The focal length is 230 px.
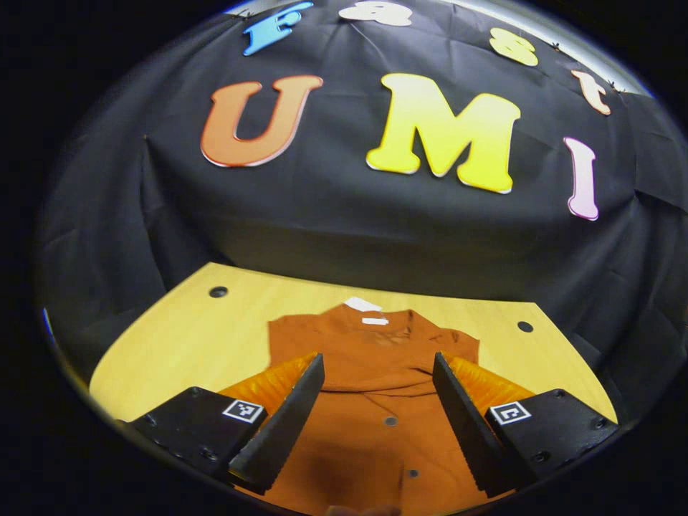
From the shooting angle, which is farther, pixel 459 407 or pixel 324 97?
pixel 324 97

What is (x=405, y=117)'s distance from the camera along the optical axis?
39.7cm

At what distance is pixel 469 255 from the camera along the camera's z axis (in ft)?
1.684

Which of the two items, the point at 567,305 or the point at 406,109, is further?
the point at 567,305

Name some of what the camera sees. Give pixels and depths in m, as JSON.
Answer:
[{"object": "garment", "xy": [376, 402], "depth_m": 0.282}, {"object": "white tag", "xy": [363, 304], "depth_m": 0.557}]

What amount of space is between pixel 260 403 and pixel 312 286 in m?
0.532

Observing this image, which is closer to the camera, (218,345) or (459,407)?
(459,407)

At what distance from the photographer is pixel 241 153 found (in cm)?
46.8

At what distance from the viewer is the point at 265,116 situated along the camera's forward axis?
1.395 ft

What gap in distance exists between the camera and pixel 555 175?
37.9 centimetres

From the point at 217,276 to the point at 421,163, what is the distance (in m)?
0.625

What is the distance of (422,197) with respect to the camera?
472 mm

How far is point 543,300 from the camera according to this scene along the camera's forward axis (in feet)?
1.800

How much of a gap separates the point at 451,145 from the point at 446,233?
0.781 feet

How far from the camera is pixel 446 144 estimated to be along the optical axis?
41.0 centimetres

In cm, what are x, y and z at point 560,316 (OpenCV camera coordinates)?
(82.3, 26.3, 56.4)

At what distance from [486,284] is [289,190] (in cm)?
59.2

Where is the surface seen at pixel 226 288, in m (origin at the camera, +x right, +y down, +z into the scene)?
(-0.315, 0.088, 0.550)
